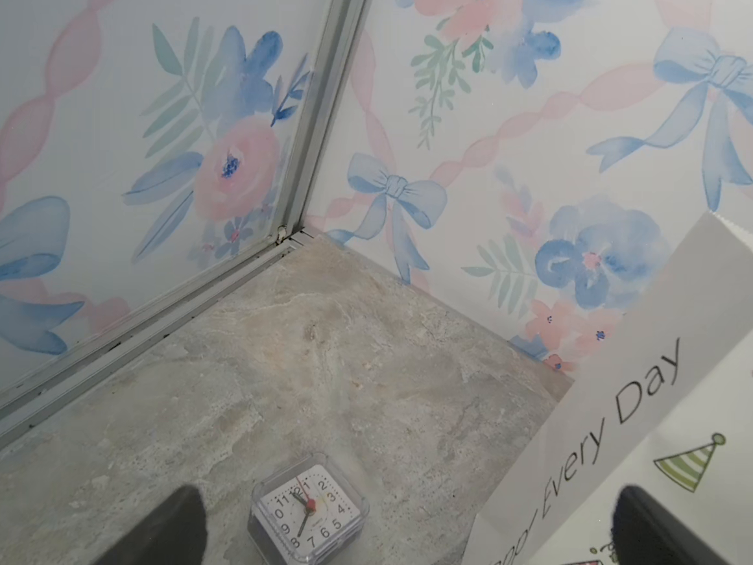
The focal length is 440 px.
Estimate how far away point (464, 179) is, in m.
0.567
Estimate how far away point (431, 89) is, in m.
0.542
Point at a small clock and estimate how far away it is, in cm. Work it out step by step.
Pixel: (309, 512)
Edge pixels: (268, 478), (335, 554)
Size in the image = sqrt((335 - 268)^2 + (554 - 478)^2) = 101 px
Physical size: about 6.1 cm
Distance from the camera = focal length * physical size / size in the image = 440 * 6.1 / 101 = 26.6 cm
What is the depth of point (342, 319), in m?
0.480
